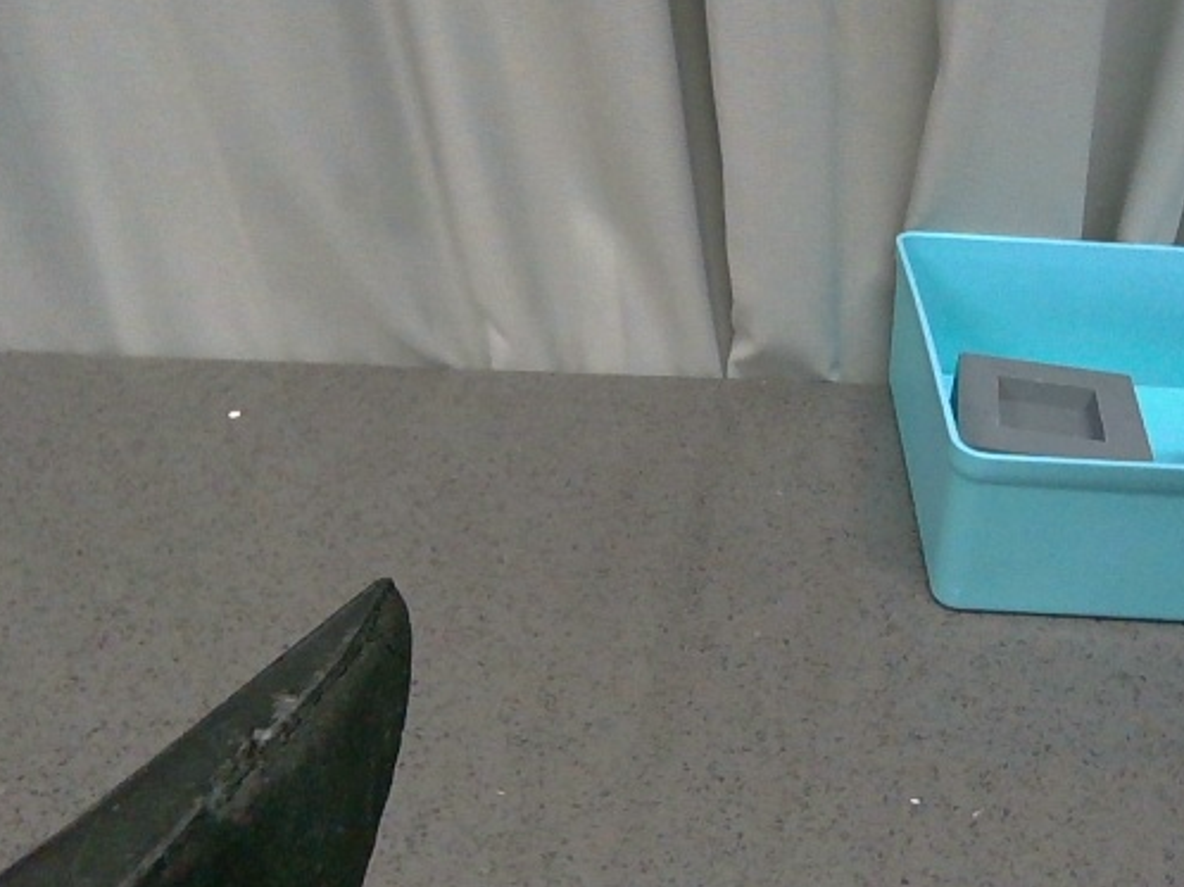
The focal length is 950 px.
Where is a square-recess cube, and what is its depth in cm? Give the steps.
Pixel: (1016, 403)
Opposite edges: (951, 399), (1143, 421)
Size in the image = √((1143 - 951)² + (421 - 399)²) = 193 px
Real size ≈ 9.2 cm
Depth = focal length · real size / size in the image = 950 · 9.2 / 193 = 45.3 cm
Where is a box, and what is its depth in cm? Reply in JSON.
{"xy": [1025, 533], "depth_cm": 43.0}
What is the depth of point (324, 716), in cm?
7.8
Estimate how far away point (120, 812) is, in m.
0.066
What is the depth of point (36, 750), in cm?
38.8
